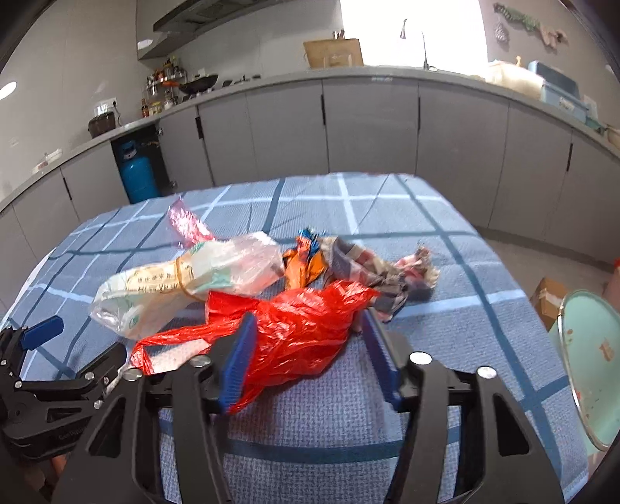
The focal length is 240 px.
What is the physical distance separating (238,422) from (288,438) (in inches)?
1.30

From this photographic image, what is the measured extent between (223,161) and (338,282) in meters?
1.431

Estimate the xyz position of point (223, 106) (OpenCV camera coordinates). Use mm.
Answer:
(-475, -837, 1110)

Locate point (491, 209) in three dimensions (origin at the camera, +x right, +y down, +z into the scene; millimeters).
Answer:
(895, -218, 890)

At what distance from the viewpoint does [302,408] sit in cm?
12.5

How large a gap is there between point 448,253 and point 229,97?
1.335 meters

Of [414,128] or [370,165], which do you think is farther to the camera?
[370,165]

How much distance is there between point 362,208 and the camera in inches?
12.30

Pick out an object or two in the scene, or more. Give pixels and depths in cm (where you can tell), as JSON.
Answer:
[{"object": "crumpled patterned wrapper", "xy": [364, 268], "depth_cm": 17.0}, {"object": "red plastic bag", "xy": [298, 329], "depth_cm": 12.7}, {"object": "counter", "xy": [368, 123], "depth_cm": 92.4}, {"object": "orange wrapper", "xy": [306, 268], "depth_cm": 19.8}, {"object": "cardboard box", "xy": [550, 298]}, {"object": "blue gas cylinder", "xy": [137, 176], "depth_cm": 136.7}]

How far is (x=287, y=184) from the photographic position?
393 mm

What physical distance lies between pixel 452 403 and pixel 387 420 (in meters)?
0.067

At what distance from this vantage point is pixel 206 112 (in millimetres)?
1167

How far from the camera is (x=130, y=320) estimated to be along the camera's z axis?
0.137 meters

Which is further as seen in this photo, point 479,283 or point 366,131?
point 366,131

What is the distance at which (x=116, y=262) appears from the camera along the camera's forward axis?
0.895ft

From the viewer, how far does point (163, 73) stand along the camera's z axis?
4.625ft

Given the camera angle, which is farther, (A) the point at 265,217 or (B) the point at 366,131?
(B) the point at 366,131

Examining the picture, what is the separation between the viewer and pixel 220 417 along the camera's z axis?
120 millimetres
